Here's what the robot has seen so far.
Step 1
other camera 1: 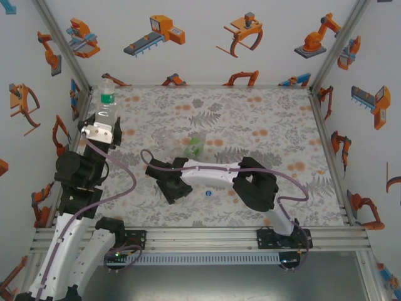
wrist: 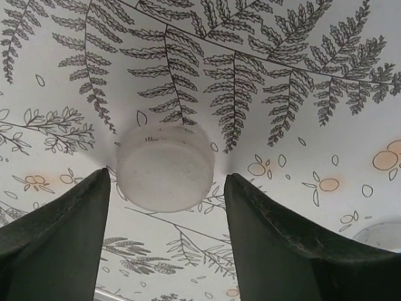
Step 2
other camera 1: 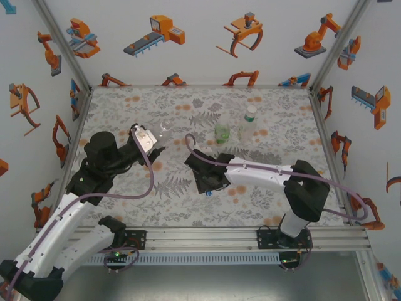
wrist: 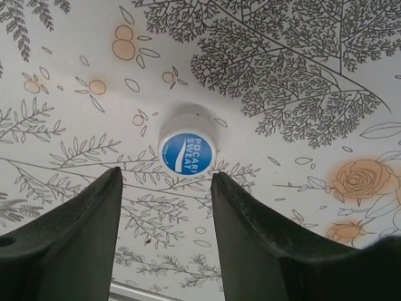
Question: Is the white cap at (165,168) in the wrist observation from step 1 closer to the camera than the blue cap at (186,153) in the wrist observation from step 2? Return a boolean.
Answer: true

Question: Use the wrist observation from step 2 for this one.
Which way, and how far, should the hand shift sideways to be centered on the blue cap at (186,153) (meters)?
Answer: right 0.010

